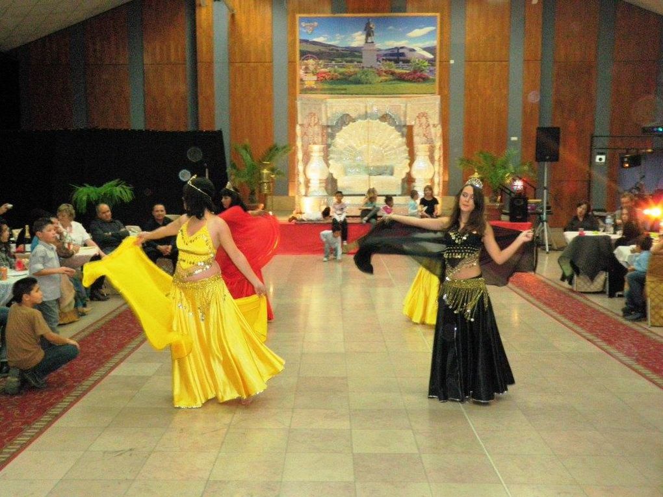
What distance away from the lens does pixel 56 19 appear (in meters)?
15.9

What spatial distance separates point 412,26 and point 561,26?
339cm

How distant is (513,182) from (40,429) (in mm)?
12511

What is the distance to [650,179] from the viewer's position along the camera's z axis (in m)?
16.7

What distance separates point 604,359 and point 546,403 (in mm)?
1391

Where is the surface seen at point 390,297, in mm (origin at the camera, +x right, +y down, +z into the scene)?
(690, 572, 8727)

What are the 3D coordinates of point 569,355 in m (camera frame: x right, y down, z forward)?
(1.96, 0.87, 6.11)

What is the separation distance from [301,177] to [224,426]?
12.3 metres

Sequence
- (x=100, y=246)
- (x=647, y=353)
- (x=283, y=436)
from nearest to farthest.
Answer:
(x=283, y=436) → (x=647, y=353) → (x=100, y=246)

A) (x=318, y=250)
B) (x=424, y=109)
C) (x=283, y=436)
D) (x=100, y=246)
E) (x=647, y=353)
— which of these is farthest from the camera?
(x=424, y=109)

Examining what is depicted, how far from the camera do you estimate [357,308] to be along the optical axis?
808 cm

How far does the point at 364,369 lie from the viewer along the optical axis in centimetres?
566

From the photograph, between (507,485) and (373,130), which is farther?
(373,130)

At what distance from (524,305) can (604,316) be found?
0.88m

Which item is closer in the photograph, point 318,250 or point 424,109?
point 318,250

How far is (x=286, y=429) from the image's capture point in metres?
4.34

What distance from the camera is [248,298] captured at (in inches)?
240

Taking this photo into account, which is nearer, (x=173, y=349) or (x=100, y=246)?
(x=173, y=349)

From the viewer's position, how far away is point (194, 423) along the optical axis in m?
4.44

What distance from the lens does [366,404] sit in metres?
4.82

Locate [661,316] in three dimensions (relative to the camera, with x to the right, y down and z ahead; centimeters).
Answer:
(318, 66, 716)

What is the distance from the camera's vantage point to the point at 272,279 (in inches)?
398

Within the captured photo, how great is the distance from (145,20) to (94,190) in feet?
25.9
